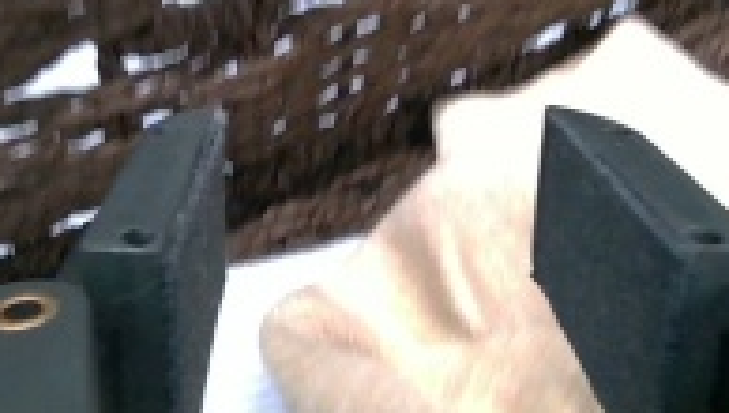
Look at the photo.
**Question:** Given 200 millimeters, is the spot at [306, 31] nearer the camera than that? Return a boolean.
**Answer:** True

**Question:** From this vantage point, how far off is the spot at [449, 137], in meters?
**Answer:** 0.188 meters from the camera.

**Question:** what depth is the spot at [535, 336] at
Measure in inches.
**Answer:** Estimated at 5.8 inches.

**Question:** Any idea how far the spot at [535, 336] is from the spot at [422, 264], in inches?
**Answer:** I get 0.9 inches.

